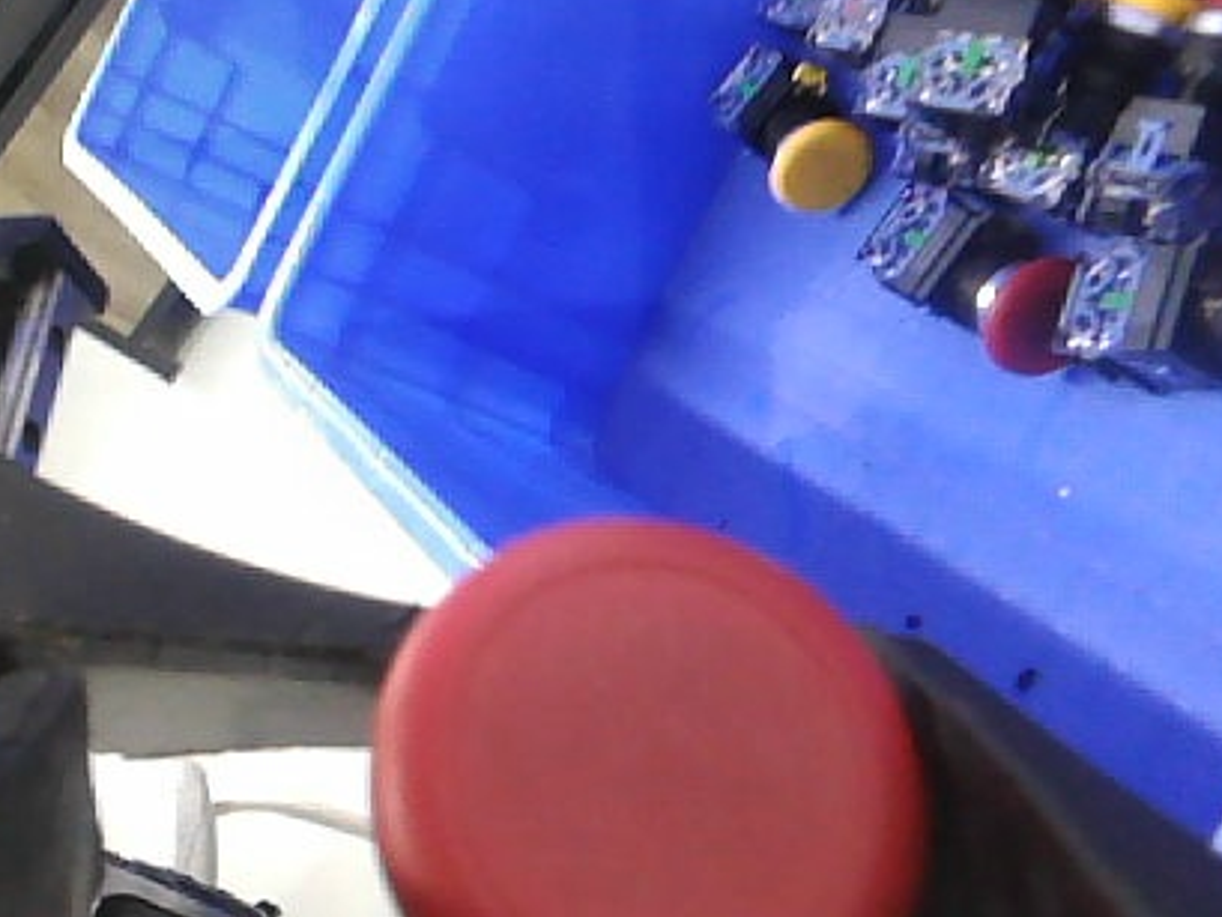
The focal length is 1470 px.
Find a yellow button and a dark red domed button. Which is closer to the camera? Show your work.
Yellow button: pixel (820, 168), depth: about 54.1 cm
Dark red domed button: pixel (646, 784), depth: about 9.6 cm
Comparison: 9.6 < 54.1
Closer to the camera: dark red domed button
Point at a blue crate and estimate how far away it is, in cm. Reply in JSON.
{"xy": [548, 306], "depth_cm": 60.1}
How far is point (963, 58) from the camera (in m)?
0.453
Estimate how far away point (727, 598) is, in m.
0.102
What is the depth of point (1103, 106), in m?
0.448
